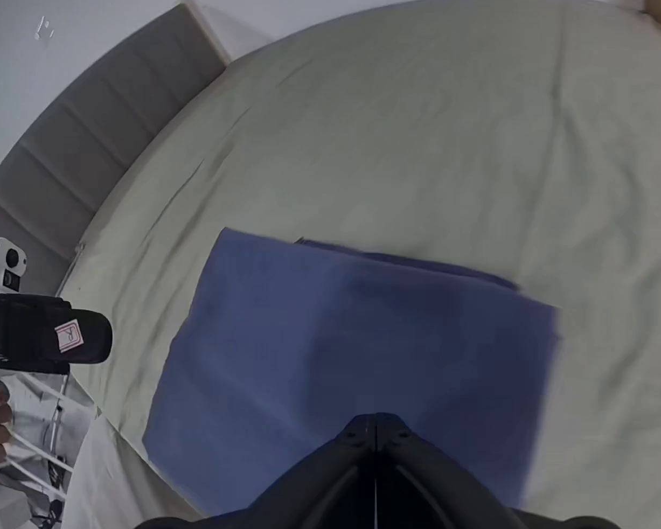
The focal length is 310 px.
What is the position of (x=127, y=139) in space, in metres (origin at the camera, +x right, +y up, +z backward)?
(-0.647, 0.399, -0.791)

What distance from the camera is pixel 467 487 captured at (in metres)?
0.05

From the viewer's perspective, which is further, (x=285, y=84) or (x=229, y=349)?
(x=285, y=84)

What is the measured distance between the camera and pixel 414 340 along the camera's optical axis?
0.455ft

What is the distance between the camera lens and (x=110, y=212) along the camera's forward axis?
0.63 metres

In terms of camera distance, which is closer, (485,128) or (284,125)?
(485,128)

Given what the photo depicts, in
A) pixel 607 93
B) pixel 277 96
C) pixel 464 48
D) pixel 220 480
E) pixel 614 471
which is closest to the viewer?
pixel 614 471

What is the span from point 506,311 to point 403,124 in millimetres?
233

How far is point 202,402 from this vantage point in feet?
0.55

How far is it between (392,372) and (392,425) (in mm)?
52

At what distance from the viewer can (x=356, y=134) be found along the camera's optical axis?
31.2cm

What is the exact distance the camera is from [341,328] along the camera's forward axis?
155 mm

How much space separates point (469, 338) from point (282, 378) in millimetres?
99

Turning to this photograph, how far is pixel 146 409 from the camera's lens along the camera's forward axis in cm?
23.5

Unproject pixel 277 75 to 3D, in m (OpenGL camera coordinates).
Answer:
(-0.125, 0.408, -0.585)

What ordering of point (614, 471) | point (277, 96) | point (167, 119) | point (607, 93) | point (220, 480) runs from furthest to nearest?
point (167, 119) > point (277, 96) > point (607, 93) > point (220, 480) > point (614, 471)

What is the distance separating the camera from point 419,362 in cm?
13.4

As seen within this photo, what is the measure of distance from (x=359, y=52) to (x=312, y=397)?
57.4 cm

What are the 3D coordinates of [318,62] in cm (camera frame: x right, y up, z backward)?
(-3.6, 40.5, -53.3)

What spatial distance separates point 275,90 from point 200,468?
58.7cm

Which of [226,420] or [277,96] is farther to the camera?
[277,96]

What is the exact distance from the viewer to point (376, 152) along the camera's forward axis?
280 mm

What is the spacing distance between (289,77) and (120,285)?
18.53 inches
